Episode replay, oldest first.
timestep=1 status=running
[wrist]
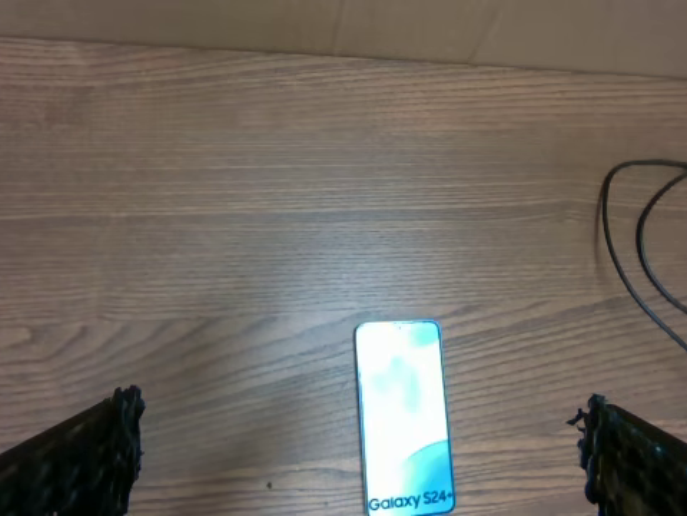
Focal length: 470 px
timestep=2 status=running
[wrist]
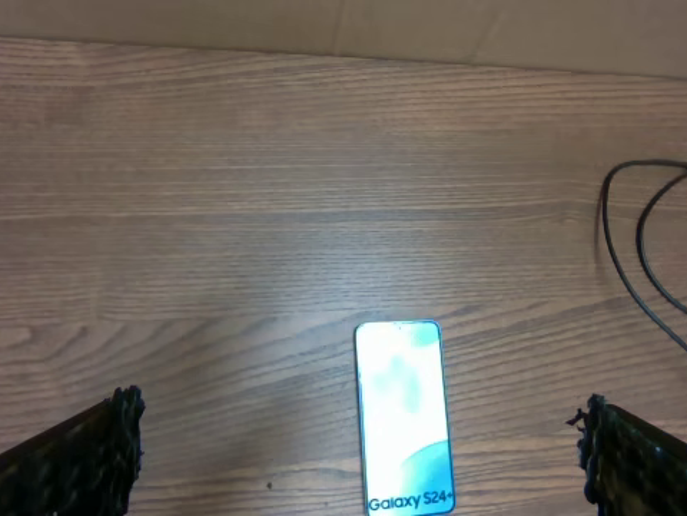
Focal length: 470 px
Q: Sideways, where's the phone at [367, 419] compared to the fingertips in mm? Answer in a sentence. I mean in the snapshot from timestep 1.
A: Laterally, the phone at [367, 419] lies away from the gripper tips by 1 millimetre to the right.
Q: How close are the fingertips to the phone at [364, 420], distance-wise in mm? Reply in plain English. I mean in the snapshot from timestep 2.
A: Straight-line range from the fingertips to the phone at [364, 420]: 301 millimetres.
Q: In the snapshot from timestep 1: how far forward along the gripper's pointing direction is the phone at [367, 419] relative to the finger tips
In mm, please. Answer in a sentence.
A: Only counting the approach direction, the phone at [367, 419] is forward of the fingertip plane by 213 millimetres.
